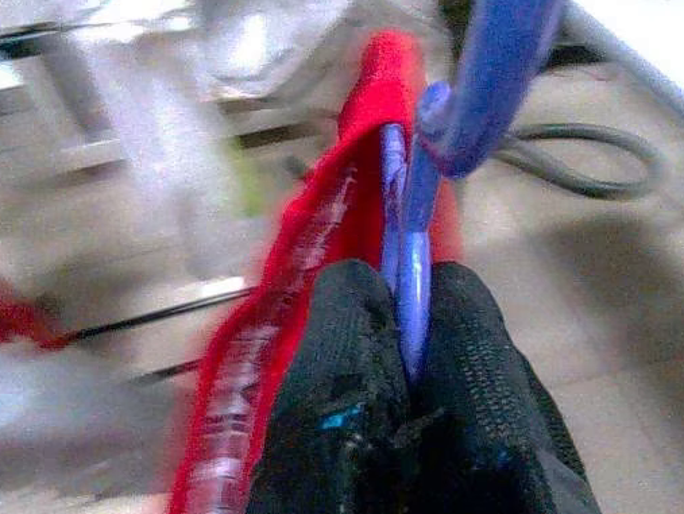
### Find the depth of the spot at column 366, row 292. Measure in cm. Use a full sentence.
Relative to the camera, the spot at column 366, row 292 sits at a depth of 7.4 centimeters.

### For this image, determine the depth of the spot at column 285, row 267. Measure in cm. Use a full sentence.
From where the picture was taken, the spot at column 285, row 267 is about 13.5 centimeters away.

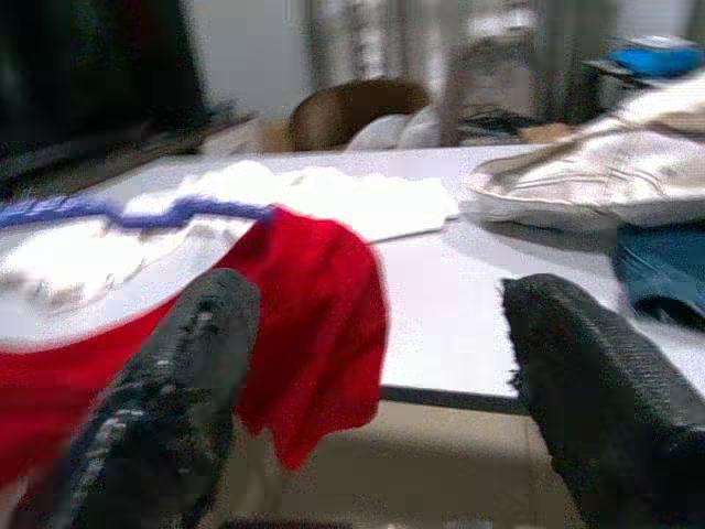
### Find the depth of the spot at column 576, row 343. Measure in cm. Use a full sentence.
Relative to the camera, the spot at column 576, row 343 sits at a depth of 7.4 centimeters.

### For this image, determine the depth of the spot at column 686, row 147. Measure in cm. Use a full sentence.
From where the picture was taken, the spot at column 686, row 147 is about 44.0 centimeters away.

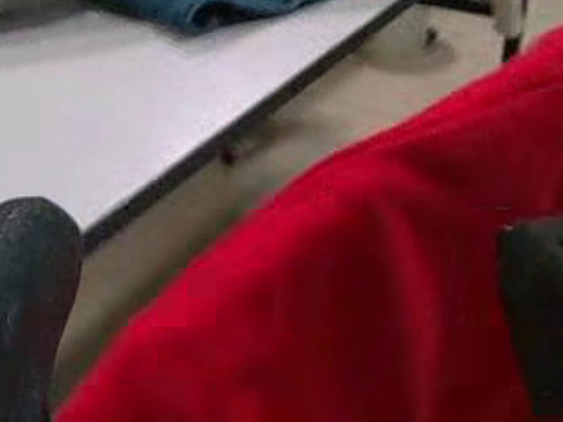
### Find the depth of the spot at column 105, row 4. Measure in cm. Use a full sentence.
Relative to the camera, the spot at column 105, row 4 sits at a depth of 59.6 centimeters.

### For this image, determine the depth of the spot at column 320, row 66. Measure in cm. Use a full sentence.
From where the picture was taken, the spot at column 320, row 66 is about 52.9 centimeters away.

